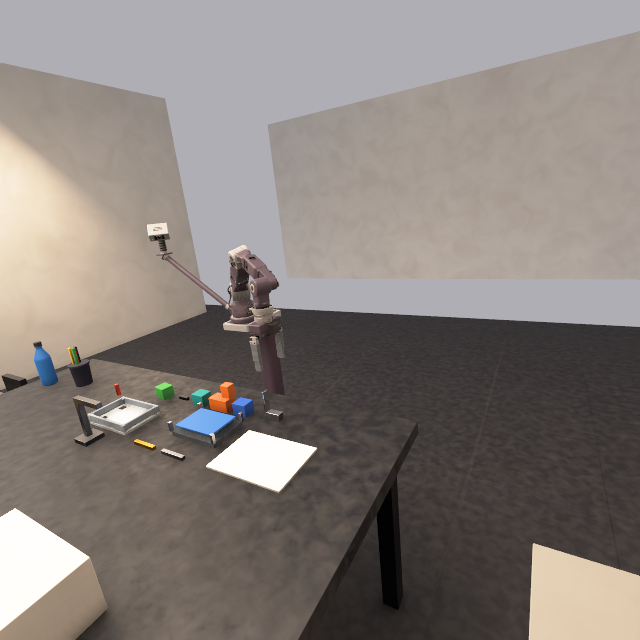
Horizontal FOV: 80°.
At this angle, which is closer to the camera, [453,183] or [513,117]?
[513,117]

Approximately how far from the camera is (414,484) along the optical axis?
1.999 m

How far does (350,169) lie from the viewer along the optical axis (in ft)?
22.846

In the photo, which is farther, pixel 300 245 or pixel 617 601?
pixel 300 245

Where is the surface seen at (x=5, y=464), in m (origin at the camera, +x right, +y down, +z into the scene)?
(-1.040, 0.478, 1.254)

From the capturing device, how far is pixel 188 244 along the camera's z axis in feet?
18.927

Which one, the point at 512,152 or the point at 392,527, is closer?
the point at 392,527

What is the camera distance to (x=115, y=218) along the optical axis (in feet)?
15.639

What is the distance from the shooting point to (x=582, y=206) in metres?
5.445

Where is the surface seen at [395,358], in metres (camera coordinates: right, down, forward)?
(0.716, 0.365, 3.597)

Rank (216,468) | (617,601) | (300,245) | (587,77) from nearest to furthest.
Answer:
(617,601) < (216,468) < (587,77) < (300,245)

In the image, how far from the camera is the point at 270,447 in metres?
1.180

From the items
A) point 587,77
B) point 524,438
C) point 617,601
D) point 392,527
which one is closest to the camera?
point 617,601

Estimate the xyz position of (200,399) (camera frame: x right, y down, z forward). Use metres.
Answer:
(-0.467, 0.311, 1.482)

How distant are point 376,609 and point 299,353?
270.1 centimetres

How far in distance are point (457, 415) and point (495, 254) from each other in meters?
4.448

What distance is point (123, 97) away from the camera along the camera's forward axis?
476.7 cm

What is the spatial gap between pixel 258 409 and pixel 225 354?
9.377 feet

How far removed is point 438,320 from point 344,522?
3.935 metres

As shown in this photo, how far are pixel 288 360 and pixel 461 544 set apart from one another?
244.3 centimetres

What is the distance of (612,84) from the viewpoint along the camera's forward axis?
4.914 m

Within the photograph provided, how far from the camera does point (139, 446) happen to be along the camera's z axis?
1.275 m

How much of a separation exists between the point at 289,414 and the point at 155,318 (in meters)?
4.560
